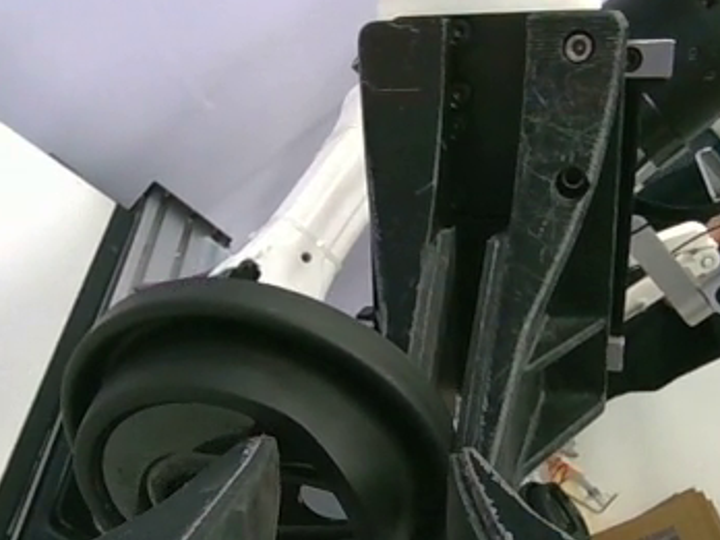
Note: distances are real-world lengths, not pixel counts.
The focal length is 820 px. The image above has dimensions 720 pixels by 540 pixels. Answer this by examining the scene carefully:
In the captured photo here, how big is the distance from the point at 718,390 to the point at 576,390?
11.695ft

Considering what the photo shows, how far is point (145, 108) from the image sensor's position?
2.410 feet

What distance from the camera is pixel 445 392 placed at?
185 mm

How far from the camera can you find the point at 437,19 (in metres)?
0.20

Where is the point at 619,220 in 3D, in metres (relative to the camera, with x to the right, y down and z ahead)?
(0.066, -0.012, 0.208)

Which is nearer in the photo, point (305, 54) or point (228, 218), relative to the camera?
point (305, 54)

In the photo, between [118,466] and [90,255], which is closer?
[118,466]

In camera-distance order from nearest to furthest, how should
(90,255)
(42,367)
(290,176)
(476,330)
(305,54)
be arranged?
(476,330) → (42,367) → (90,255) → (305,54) → (290,176)

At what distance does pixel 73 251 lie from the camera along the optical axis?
63.9 cm

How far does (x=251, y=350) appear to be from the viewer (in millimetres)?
151

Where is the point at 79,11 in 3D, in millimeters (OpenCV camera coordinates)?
(-226, -207, 691)

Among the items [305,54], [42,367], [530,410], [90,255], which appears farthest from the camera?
[305,54]

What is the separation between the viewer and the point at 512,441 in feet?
0.58

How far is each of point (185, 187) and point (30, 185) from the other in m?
0.15

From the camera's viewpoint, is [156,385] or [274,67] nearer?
[156,385]

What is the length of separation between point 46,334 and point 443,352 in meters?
0.44

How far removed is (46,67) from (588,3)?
60.4cm

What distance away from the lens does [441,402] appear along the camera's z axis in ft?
0.53

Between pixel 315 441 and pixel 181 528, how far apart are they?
0.164ft

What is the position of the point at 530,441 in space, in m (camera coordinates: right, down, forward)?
(0.041, 0.042, 0.193)

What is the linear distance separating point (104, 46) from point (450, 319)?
1.959 feet

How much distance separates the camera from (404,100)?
20.3 cm

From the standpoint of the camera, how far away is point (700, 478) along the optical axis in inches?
126.23
